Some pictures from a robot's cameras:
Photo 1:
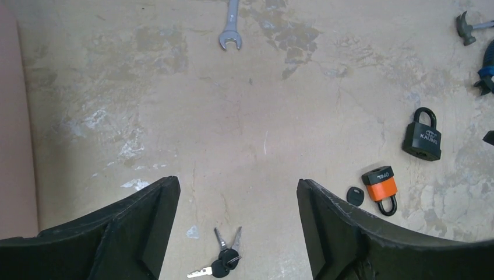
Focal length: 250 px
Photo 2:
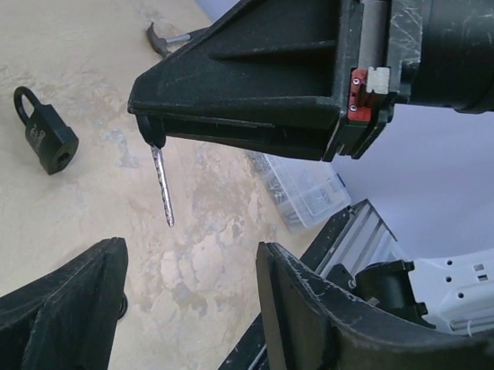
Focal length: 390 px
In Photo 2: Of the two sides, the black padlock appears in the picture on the left.
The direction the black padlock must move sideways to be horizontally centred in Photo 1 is left.
